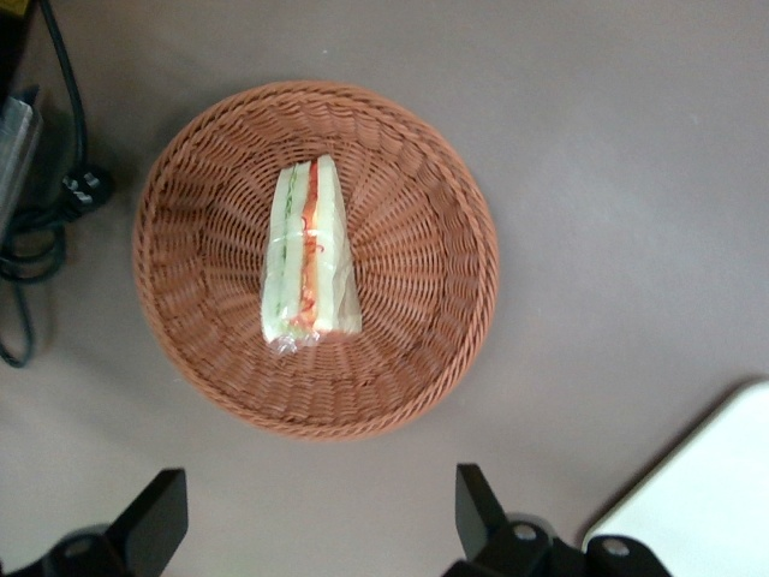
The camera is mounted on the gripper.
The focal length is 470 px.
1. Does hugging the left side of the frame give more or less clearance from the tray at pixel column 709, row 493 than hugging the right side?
More
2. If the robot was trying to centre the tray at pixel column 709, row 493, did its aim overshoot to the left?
Yes
